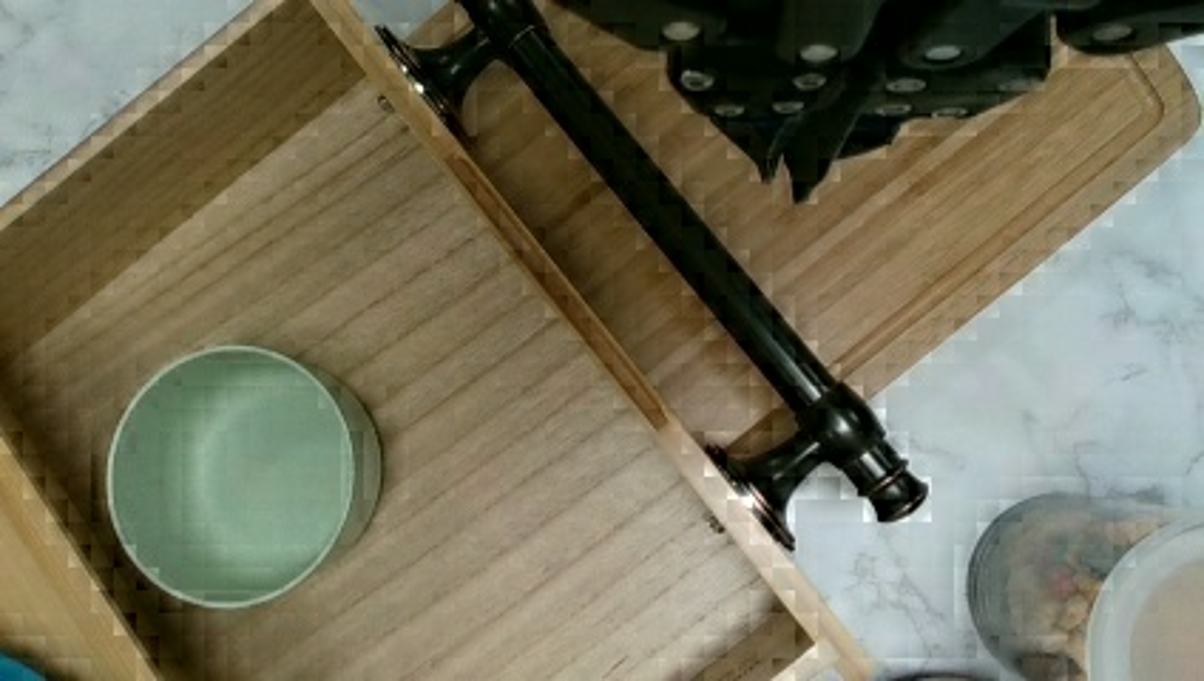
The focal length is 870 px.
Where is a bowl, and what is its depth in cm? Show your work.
Pixel: (234, 475)
Opposite edges: (166, 369), (308, 571)
Size in the image = √((308 - 166)² + (571 - 369)²) = 247 px
Real size ≈ 11.1 cm
Depth = focal length · real size / size in the image = 870 · 11.1 / 247 = 39.1 cm
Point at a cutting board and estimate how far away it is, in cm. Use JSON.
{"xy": [921, 242], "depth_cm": 43.4}
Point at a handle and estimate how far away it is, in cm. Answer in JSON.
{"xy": [682, 242], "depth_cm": 37.0}
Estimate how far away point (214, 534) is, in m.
0.416
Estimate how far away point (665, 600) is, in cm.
41.2
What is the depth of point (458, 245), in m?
0.434
